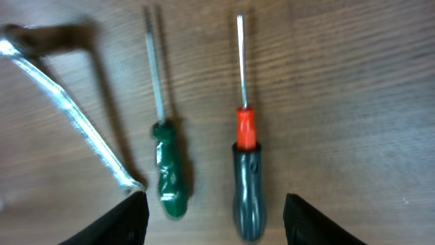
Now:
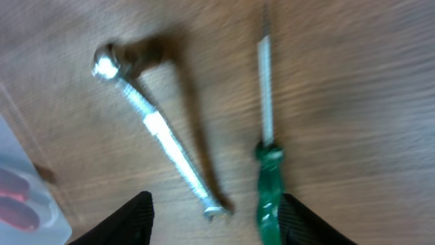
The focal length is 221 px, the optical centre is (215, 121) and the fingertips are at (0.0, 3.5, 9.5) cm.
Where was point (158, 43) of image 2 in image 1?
[70, 31]
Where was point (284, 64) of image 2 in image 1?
[171, 56]
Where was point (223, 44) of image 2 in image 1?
[124, 37]
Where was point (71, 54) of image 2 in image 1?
out of view
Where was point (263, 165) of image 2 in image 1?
[159, 141]
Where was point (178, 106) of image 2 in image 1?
[92, 88]
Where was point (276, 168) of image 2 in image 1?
[169, 144]
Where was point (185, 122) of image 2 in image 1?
[99, 102]
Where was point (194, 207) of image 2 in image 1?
[114, 182]
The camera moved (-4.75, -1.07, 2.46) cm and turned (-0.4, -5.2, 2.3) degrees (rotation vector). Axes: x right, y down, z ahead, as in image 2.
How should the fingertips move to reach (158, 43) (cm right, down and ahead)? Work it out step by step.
In image 1: (70, 31)
Lens distortion: small
Without the rotation = (70, 31) rotated by (0.4, 5.2, -2.3) degrees = (94, 39)
Shift in x = 94 - 158 = -64 px
Pixels from centre = 94 - 215 = -121 px
Depth = (focal length * move right - pixels from centre * move ahead) / shift = (221 * (-4.75) - (-121) * 2.46) / (-64) = (-1049.75 - (-297.66)) / (-64) = -752.09 / (-64) = 11.8 cm
Right of the camera = (x - centre x) * depth / focal length = (158 - 215) * 11.8 / 221 = -3.0 cm
Down from the camera = (y - centre y) * depth / focal length = (43 - 121) * 11.8 / 221 = -4.2 cm
From the fingertips = (right, down, depth) - fingertips = (-3.0, -4.2, 11.8) - (0.0, 3.5, 9.5) = (-3.0, -7.7, 2.3) cm
Would closing now pinch that exact spot? no
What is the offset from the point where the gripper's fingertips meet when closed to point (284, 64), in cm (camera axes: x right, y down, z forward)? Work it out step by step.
In image 1: (171, 56)
Lens distortion: small
Without the rotation = (171, 56) rotated by (0.4, 5.2, -2.3) degrees = (189, 57)
Shift in x = 189 - 284 = -95 px
Pixels from centre = 189 - 215 = -26 px
Depth = (focal length * move right - pixels from centre * move ahead) / shift = (221 * (-4.75) - (-26) * 2.46) / (-95) = (-1049.75 - (-63.96)) / (-95) = -985.79 / (-95) = 10.4 cm
Right of the camera = (x - centre x) * depth / focal length = (284 - 215) * 10.4 / 221 = 3.2 cm
Down from the camera = (y - centre y) * depth / focal length = (64 - 121) * 10.4 / 221 = -2.7 cm
From the fingertips = (right, down, depth) - fingertips = (3.2, -2.7, 10.4) - (0.0, 3.5, 9.5) = (3.2, -6.2, 0.9) cm
Would closing now pinch that exact spot? no
